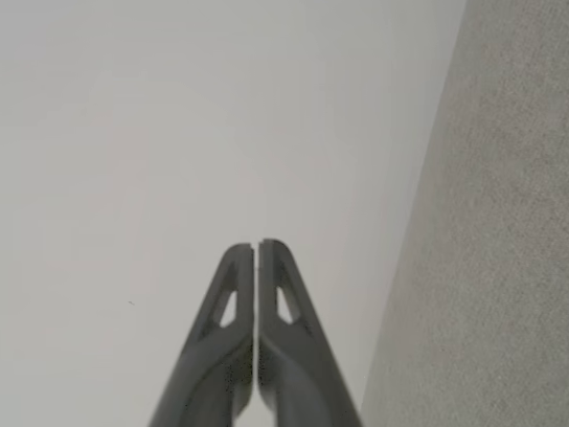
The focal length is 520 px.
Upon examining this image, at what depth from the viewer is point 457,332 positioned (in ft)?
1.088

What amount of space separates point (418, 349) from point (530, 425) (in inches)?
6.13

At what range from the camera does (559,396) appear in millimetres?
231

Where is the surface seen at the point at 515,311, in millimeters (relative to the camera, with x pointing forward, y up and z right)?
(264, -47, 112)

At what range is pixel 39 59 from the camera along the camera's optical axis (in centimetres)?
47.5

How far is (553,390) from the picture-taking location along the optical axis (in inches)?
9.20

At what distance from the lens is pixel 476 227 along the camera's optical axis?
311mm

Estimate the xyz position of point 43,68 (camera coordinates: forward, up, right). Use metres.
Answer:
(0.479, 0.142, -0.237)

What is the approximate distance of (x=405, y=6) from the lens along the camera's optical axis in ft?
1.603

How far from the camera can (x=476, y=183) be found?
0.314m

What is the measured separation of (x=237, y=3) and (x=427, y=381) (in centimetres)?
35.9

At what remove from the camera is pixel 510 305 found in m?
0.268

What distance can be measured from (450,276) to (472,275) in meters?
0.038

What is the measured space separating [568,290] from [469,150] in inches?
4.91

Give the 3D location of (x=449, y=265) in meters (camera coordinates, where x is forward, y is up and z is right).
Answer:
(0.350, -0.033, 0.107)

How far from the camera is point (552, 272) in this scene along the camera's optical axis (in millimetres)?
235
